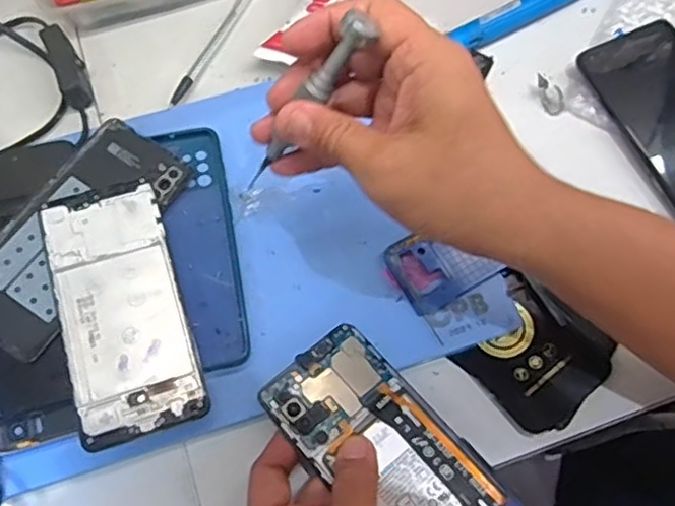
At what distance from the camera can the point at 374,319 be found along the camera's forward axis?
0.40 m

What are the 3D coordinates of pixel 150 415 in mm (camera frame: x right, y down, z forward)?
(-103, 89, 367)

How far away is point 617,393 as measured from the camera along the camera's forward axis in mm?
391

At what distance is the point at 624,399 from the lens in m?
0.39

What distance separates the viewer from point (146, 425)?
0.36m

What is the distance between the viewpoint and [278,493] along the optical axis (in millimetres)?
343

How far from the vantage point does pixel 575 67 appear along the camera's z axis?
46.5 centimetres

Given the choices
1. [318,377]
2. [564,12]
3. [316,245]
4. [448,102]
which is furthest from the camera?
[564,12]

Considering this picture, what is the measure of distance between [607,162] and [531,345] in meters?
0.14

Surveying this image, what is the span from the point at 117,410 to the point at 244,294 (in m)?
0.10

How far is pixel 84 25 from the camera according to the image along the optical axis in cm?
48.7

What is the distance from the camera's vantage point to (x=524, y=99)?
467mm

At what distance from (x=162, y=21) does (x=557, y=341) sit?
35.8 centimetres

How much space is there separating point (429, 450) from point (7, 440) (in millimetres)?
237

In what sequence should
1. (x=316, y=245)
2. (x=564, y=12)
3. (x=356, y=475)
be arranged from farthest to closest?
(x=564, y=12) > (x=316, y=245) > (x=356, y=475)

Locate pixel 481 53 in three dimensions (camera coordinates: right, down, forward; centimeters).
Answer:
(10.4, -14.4, 48.0)

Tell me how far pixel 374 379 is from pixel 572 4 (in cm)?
32.4

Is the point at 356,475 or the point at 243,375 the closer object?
the point at 356,475

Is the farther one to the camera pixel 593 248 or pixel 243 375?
pixel 243 375

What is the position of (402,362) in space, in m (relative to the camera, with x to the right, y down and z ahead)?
(0.038, 0.064, 0.390)

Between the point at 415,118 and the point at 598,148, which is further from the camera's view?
the point at 598,148

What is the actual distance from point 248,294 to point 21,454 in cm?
15.6

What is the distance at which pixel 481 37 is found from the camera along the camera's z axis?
0.47 m
